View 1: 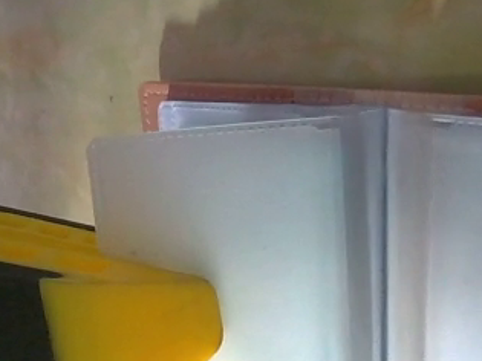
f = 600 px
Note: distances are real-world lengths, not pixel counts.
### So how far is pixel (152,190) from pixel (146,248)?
Around 0.5 in

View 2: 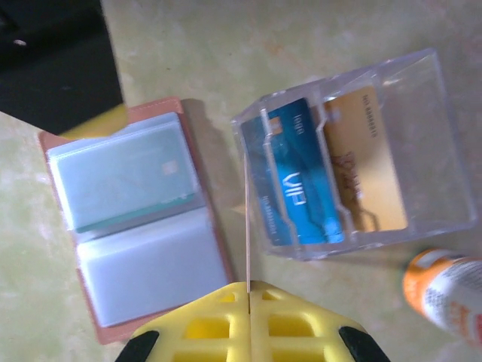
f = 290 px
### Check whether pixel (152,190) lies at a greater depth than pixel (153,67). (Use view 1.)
No

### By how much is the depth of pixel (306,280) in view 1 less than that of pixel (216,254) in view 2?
3.6 in

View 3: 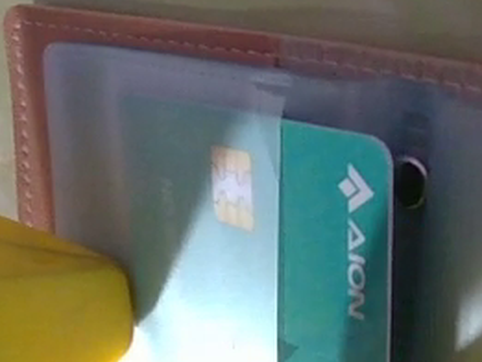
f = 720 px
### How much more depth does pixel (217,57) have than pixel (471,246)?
Around 0.8 in

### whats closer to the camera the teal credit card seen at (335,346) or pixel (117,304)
The teal credit card seen at (335,346)

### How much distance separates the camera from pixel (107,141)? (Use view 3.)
Around 4.8 in

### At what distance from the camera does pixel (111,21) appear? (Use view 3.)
Around 4.7 in

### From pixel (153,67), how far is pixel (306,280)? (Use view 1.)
Around 3.5 in

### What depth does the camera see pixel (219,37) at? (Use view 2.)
Around 8.7 in

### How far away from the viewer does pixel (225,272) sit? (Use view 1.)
Around 4.8 in

